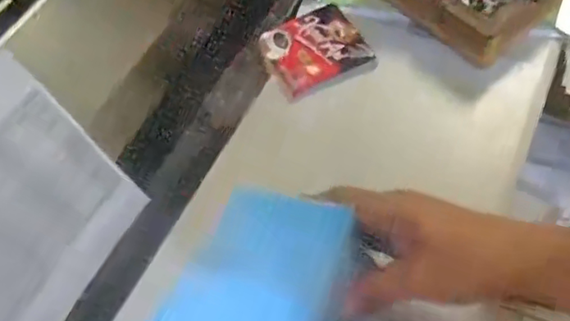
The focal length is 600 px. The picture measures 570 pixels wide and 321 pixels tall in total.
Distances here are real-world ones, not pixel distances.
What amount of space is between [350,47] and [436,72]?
0.086m

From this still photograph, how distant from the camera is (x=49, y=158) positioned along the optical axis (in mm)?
500

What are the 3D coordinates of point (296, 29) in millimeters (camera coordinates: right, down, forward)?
(12, -131, 589)

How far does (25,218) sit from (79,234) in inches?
2.04

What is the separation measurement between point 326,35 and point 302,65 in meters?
0.040

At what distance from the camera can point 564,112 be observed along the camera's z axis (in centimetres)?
99.3

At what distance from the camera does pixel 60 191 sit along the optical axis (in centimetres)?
51.4

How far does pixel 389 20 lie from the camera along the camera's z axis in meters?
0.600

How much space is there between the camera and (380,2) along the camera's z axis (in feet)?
2.013

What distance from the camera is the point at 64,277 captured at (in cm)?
53.1

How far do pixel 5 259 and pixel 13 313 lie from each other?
4.4 centimetres

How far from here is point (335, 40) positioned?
574 mm

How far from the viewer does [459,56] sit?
0.565 metres

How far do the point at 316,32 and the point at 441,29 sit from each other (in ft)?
0.396

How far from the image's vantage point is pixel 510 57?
1.797ft

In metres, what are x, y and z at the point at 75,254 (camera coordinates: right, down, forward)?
(-0.181, 0.080, 0.535)

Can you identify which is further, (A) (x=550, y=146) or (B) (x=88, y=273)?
(A) (x=550, y=146)

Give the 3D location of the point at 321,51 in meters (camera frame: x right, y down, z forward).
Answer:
(0.036, -0.107, 0.575)

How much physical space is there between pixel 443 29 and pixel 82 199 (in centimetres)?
36.4
